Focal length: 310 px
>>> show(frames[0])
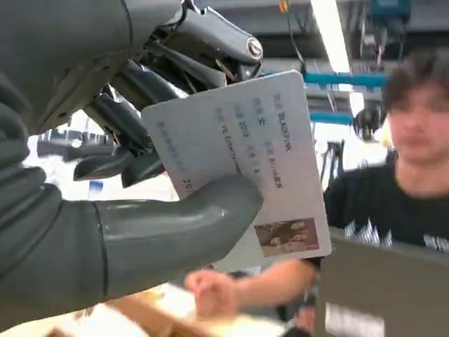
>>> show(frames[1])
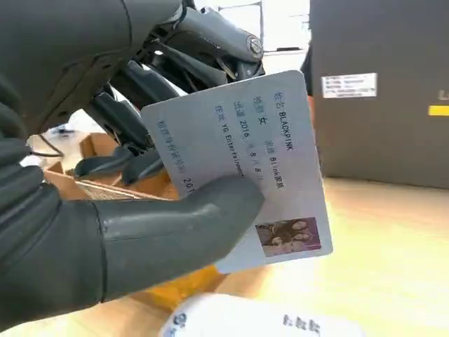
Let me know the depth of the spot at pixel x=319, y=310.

220 mm

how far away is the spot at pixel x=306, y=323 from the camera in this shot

178 mm

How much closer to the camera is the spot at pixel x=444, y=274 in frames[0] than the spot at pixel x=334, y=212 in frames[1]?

78 mm

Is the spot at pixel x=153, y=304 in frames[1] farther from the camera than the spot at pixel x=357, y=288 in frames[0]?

Nope

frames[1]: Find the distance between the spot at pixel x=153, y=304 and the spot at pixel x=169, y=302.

25 mm

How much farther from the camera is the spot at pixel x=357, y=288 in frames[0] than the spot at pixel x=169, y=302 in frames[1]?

88 mm

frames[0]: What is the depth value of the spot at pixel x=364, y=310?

315 mm

